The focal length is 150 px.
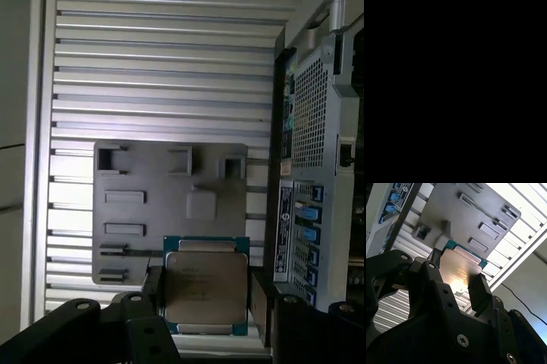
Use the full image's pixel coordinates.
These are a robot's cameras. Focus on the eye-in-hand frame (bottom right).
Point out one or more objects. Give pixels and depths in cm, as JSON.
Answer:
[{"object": "cpu", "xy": [459, 271], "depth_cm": 14.5}]

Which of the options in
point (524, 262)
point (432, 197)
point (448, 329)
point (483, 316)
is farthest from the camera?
point (524, 262)

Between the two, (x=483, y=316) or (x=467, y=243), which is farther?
(x=467, y=243)

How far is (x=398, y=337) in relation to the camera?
0.060 meters

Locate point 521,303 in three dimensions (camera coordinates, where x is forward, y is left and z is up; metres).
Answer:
(1.707, -0.736, -0.337)

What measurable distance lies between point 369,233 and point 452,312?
224mm

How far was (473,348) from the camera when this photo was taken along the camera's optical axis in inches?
2.44

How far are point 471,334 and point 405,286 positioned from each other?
5.8 cm

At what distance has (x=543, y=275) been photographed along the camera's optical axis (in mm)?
1506

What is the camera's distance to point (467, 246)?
423 millimetres

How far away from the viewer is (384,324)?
594 millimetres

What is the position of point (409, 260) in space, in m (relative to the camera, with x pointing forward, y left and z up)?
(0.105, 0.033, 0.010)

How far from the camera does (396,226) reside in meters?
0.376

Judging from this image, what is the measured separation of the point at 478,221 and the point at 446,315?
35.9 cm

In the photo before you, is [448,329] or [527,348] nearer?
[448,329]

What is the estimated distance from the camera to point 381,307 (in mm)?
544

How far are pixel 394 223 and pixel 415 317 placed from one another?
0.341m

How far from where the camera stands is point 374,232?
0.249 meters
